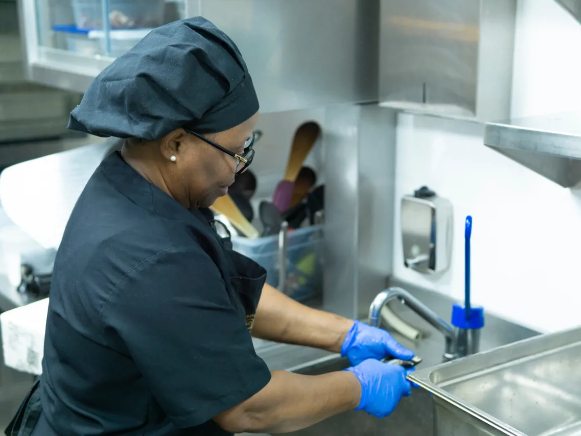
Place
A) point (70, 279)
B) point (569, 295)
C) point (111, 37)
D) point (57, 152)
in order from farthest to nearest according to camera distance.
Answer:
1. point (57, 152)
2. point (111, 37)
3. point (569, 295)
4. point (70, 279)

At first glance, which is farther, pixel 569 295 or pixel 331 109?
pixel 331 109

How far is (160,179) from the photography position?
3.54ft

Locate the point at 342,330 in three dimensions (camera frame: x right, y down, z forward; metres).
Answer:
(0.11, 0.23, 1.48)

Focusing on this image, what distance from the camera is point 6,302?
1957 millimetres

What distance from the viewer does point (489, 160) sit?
1594mm

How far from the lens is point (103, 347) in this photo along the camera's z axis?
1.02 meters

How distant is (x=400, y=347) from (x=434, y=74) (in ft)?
1.90

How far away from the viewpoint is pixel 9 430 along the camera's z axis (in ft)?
4.47

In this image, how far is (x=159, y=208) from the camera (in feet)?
3.43

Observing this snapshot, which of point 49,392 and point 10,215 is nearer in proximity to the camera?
point 49,392

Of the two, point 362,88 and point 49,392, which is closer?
point 49,392

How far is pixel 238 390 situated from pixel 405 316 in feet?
3.01

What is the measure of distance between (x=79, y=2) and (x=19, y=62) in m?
0.71

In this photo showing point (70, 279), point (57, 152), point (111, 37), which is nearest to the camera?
point (70, 279)

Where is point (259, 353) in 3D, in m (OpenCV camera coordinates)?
(-0.08, 0.33, 1.73)

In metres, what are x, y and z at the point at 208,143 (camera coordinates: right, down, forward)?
(-0.12, -0.11, 1.04)

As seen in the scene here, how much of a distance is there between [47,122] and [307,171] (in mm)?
1123

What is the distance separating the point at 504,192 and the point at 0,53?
1.77 meters

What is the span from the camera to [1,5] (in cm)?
243

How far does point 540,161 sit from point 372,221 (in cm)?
53

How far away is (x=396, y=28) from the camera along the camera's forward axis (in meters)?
1.59

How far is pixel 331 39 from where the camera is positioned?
1632mm
